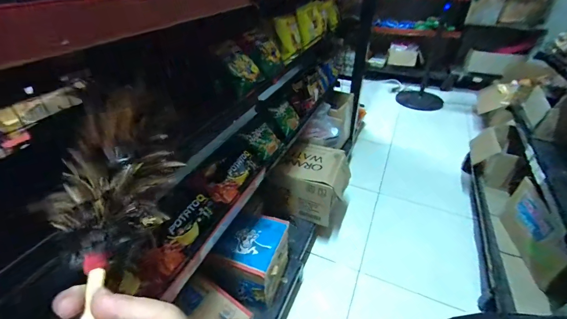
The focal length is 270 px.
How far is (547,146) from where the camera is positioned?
3.685ft

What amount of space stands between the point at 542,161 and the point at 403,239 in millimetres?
957

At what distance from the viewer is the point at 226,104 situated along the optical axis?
0.646 m

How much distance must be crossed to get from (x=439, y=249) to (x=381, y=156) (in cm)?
72.7

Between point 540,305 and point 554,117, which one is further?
point 554,117

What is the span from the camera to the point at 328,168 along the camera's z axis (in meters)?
1.153

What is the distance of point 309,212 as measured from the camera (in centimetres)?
111.9

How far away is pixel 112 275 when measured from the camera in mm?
494

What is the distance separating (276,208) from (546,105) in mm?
1274

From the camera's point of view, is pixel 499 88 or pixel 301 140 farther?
pixel 499 88

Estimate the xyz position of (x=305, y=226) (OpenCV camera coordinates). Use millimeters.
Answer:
(93, 284, 1155)

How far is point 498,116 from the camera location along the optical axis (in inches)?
69.47

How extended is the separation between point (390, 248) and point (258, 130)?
1500mm

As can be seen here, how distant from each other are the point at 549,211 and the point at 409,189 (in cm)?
104.9

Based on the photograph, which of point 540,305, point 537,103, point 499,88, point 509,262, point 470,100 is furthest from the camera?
point 470,100

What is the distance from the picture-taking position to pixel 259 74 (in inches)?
29.19

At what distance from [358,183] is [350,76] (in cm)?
95.3

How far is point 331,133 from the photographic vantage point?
4.133 ft

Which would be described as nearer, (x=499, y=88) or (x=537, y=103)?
(x=537, y=103)

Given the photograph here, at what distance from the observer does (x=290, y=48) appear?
34.46 inches

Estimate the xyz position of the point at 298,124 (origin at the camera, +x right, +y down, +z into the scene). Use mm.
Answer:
(58, -139, 1066)

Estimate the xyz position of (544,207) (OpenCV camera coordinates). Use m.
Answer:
(0.885, 0.162, 0.918)

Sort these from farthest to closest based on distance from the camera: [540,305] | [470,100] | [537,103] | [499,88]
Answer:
[470,100] > [499,88] > [537,103] > [540,305]
